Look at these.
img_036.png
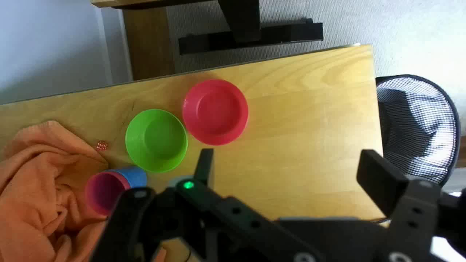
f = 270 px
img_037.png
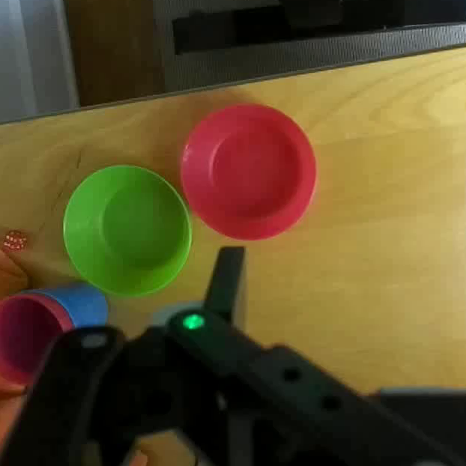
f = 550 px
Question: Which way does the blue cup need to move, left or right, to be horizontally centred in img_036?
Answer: Right

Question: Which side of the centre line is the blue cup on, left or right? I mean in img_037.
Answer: Left

